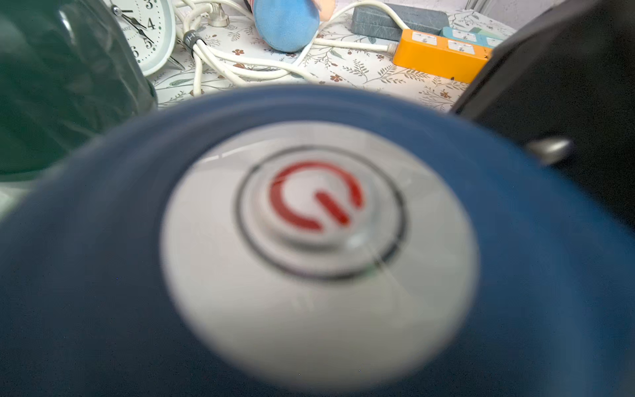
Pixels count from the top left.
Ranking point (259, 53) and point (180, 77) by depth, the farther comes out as point (259, 53).
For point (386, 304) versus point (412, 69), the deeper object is point (412, 69).
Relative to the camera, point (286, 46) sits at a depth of 28 centimeters.
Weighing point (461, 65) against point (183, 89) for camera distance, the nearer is point (183, 89).
